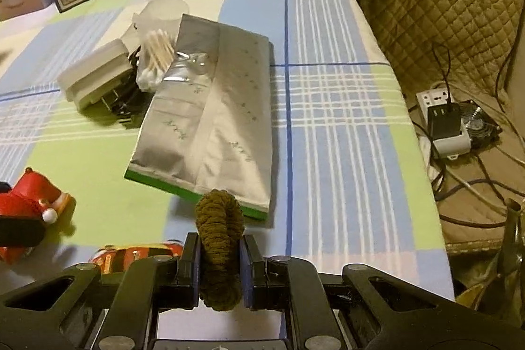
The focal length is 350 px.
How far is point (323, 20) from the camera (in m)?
0.333
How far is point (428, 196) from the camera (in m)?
0.188
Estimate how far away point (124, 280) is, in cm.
8.0
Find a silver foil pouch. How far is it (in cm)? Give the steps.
Position in the image: (211, 125)
Edges: (155, 95), (272, 131)
Span in the image = sqrt((272 - 155)^2 + (131 - 95)^2) = 122 px
Actual span ≈ 7.8 cm
Depth = focal length * actual span / span in the image = 350 * 7.8 / 122 = 22.4 cm
